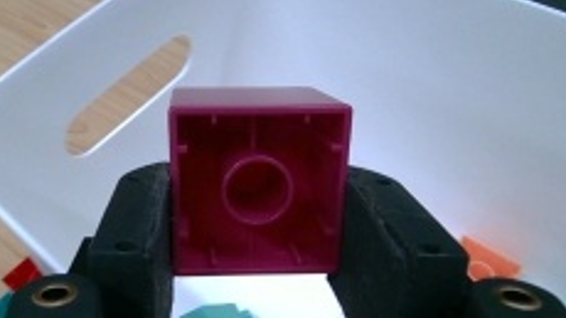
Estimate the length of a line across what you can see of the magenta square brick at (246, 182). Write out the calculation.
Physical size: about 3.1 cm
Opposite edges: (173, 182), (345, 182)
Size in pixels = 345 - 173 = 172 px
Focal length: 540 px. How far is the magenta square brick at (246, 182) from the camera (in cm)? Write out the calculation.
Distance from the camera = focal length * physical size / size in pixels = 540 * 3.1 / 172 = 9.7 cm
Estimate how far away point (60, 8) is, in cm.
46.5
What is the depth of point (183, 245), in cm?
10.1
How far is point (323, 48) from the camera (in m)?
0.27
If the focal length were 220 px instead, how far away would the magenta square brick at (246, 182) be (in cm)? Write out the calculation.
Distance from the camera = focal length * physical size / size in pixels = 220 * 3.1 / 172 = 4.0 cm
